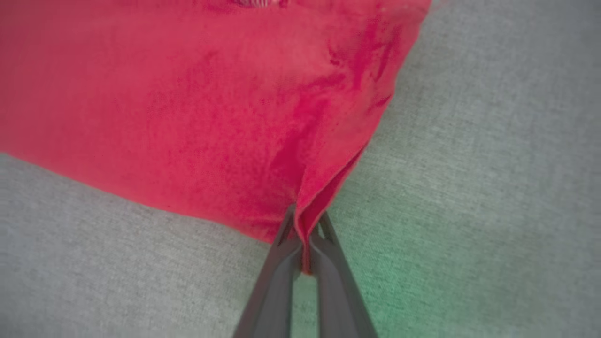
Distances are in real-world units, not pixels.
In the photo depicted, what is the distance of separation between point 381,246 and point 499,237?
0.053 m

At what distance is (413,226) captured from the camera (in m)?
0.101

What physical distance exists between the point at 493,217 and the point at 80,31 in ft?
0.673

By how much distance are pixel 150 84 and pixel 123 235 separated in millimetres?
69

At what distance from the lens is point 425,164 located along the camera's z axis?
4.06 inches

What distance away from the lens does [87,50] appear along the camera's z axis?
101mm

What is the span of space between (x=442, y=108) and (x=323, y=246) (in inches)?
3.36

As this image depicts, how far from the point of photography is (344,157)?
0.091 metres

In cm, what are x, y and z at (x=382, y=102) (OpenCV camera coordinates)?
(3.6, -2.9, 10.1)

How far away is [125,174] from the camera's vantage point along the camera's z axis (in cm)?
9.9

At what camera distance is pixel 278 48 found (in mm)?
98

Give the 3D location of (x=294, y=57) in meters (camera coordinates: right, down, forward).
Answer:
(-0.003, -0.047, 0.097)

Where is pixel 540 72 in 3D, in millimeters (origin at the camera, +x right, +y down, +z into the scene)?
(119, -48, 109)

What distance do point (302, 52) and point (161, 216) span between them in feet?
0.306

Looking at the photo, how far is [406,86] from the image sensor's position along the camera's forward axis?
10.7 cm

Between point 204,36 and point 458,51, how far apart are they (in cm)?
11.9

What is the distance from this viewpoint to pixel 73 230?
10.4cm

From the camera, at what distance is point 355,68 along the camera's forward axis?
0.098 m
